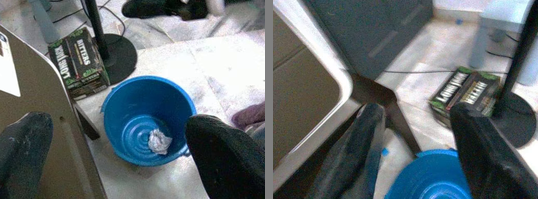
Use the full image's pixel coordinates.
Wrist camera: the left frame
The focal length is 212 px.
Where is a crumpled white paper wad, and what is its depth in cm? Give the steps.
Location: (160, 140)
Edge pixels: (154, 152), (162, 132)
Apparent span = √((162 − 154)² + (152 − 132)²) = 22 px
Physical span ≈ 8.2 cm
Depth = focal length × physical span ÷ apparent span = 212 × 8.2 ÷ 22 = 79.0 cm
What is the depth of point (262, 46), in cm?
88.7
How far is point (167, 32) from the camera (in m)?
0.991
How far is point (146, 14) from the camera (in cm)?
28.1
